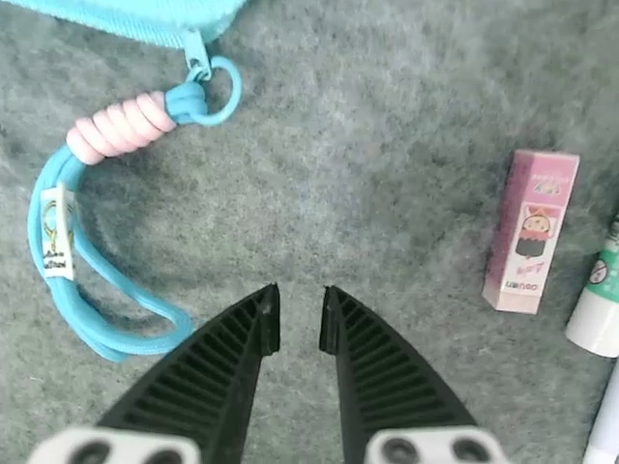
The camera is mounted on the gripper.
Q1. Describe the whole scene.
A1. A gripper with two black fingers reaches over a mottled grey surface. On the left, a blue cord strap with a pink wrapped section and a white tag hangs from the zipper of a teal item. On the right is a pink box with a cartoon character on it, beside partly visible white cylindrical objects, one with a green band.

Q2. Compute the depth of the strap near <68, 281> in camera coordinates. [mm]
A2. 159mm.

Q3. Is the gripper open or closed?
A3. Slightly open

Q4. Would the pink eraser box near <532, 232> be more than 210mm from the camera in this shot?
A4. No.

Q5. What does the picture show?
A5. A black gripper is over a grey surface with a blue cord strap attached to a teal zippered item, a small pink box, and white tube-like objects at the right edge.

